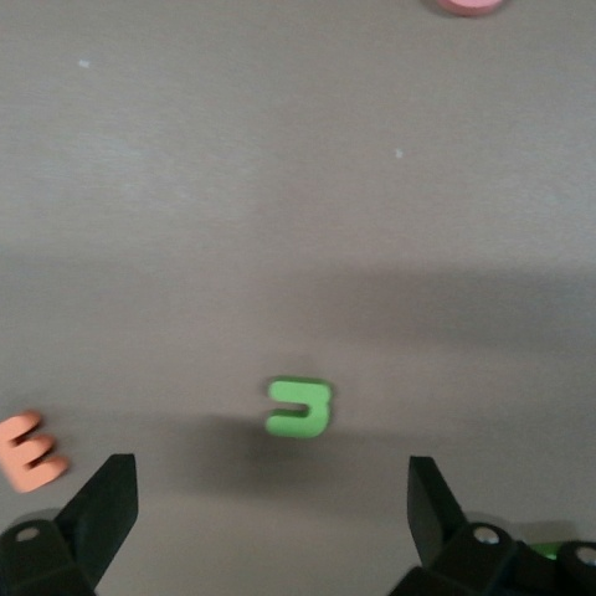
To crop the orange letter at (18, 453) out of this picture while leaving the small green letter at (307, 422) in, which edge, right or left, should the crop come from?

left

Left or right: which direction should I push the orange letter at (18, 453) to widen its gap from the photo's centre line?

left

